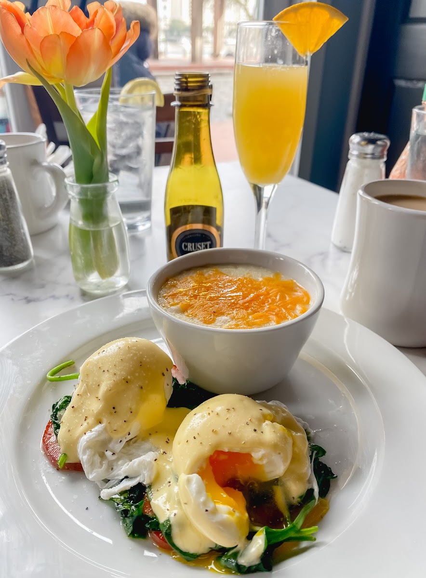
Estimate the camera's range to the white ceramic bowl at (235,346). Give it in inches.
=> About 16.5 inches.
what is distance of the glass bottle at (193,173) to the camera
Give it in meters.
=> 0.581 meters, roughly.
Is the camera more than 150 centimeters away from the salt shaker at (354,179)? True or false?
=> false
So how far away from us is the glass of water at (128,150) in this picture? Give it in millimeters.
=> 641 millimeters.
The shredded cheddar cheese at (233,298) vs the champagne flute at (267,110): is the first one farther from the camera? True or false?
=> false
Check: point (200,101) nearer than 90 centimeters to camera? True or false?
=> true
